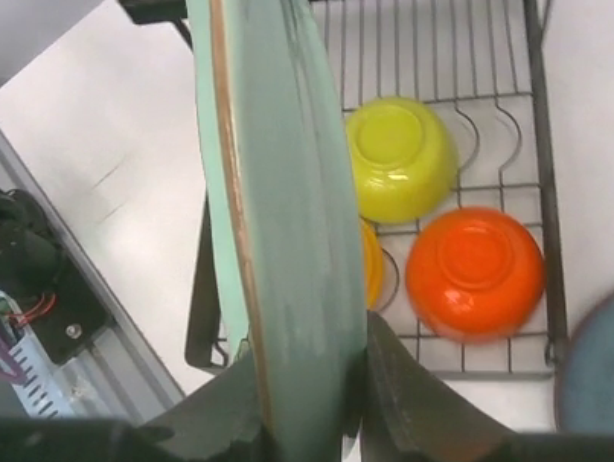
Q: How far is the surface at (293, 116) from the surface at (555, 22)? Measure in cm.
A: About 56.6 centimetres apart.
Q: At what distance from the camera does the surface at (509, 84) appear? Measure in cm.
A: 54.6 centimetres, roughly.
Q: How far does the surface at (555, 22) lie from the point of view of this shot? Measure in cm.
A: About 57.3 centimetres.
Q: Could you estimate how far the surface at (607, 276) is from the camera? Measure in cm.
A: Roughly 47.3 centimetres from the viewpoint.
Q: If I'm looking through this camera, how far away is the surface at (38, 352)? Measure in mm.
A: It's roughly 586 millimetres from the lens.
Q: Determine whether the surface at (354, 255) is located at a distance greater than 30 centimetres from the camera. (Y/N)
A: N
